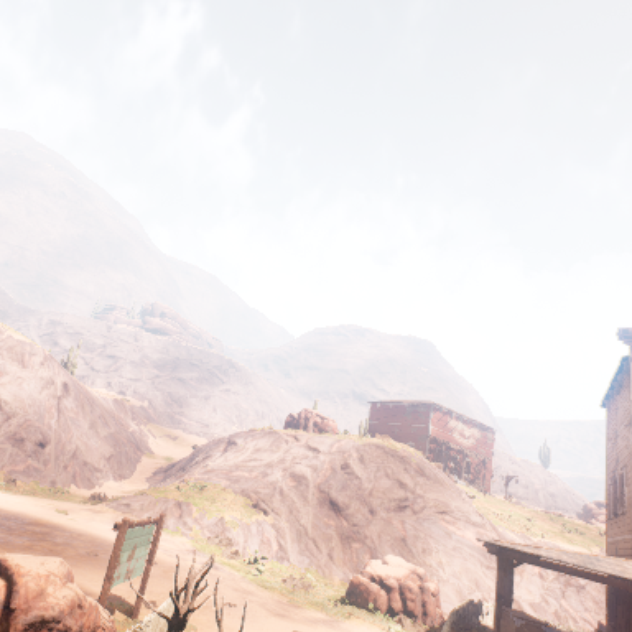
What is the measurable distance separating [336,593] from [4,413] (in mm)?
24230

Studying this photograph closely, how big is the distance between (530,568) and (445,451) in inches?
758

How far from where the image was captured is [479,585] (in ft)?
102

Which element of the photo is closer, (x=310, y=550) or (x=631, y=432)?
(x=631, y=432)

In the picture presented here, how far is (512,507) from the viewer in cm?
4513

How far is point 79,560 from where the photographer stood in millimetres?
16951

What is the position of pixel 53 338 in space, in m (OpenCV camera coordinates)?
(-37.31, 3.12, 70.38)

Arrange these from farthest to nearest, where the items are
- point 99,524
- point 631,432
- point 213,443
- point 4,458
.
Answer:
point 213,443, point 4,458, point 99,524, point 631,432

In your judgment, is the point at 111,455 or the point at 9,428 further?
the point at 111,455

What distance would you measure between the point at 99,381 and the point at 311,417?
34.9 meters

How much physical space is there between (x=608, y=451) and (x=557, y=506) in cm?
5077

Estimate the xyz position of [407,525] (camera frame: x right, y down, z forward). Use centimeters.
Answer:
(493, 1198, 3241)

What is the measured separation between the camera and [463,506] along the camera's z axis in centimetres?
3464

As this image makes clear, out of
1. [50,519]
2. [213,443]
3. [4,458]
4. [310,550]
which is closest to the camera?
[50,519]

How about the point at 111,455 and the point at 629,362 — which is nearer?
the point at 629,362

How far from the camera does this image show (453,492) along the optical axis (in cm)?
3510

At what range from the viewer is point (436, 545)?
31.9m

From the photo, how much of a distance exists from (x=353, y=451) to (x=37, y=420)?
2201 centimetres

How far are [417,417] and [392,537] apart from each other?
76.0 feet

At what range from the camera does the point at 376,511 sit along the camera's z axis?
3289cm

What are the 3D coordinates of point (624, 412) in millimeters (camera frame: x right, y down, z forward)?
(11586, 3578, 22369)

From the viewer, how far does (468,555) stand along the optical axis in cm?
3230

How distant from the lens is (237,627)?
1471cm
